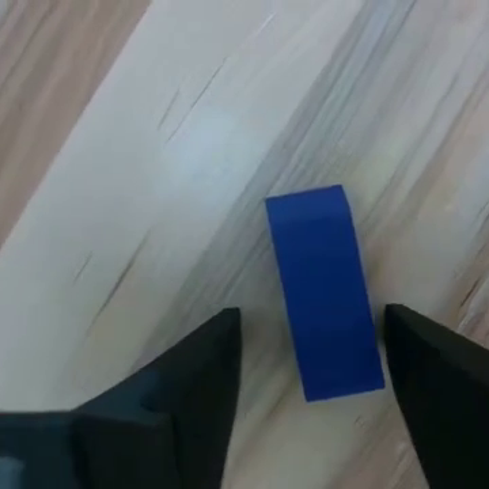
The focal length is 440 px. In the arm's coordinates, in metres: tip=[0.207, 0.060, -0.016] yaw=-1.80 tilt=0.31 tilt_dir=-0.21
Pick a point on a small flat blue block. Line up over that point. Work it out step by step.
Small flat blue block: at (325, 292)
Where the gripper would land: (311, 325)
Gap right in the picture ≈ 0.003 m
Gap up in the picture ≈ 0.010 m
Picture right, in the arm's axes = (cos(yaw), sin(yaw)) = (cos(-1.80), sin(-1.80)) = (-0.227, -0.974)
Picture up, in the arm's axes = (-sin(yaw), cos(yaw)) = (0.974, -0.227)
Move = gap right × picture right + gap up × picture up = 0.003 × (-0.227, -0.974) + 0.010 × (0.974, -0.227) = (0.009, -0.005) m
Goal = tip + move = (0.207, 0.060) + (0.009, -0.005) = (0.216, 0.055) m
Distance to move = √(0.009² + (-0.005)²) = 0.010 m
Lined up already (within 0.02 m)? 0.010 < 0.02, so yes
